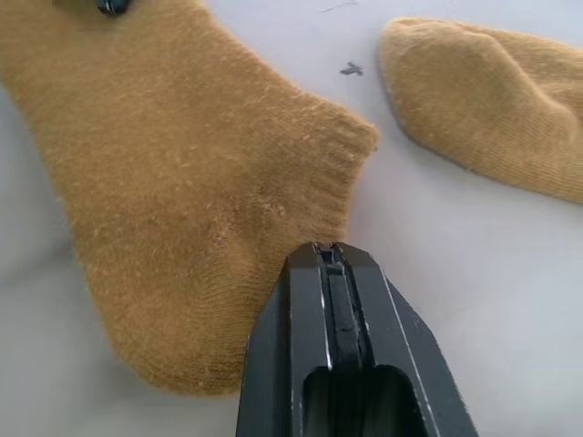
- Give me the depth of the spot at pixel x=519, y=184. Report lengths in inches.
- Around 4.9 inches.
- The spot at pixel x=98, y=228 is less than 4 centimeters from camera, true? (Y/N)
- N
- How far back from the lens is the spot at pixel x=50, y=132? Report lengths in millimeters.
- 109 millimeters from the camera.
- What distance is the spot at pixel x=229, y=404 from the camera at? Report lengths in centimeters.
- Roughly 8.2 centimeters from the viewpoint.
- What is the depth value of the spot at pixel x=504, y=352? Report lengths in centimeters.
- 9.8 centimeters, roughly.
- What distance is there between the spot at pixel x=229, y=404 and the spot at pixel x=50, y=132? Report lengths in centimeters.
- Roughly 9.5 centimeters in a straight line.
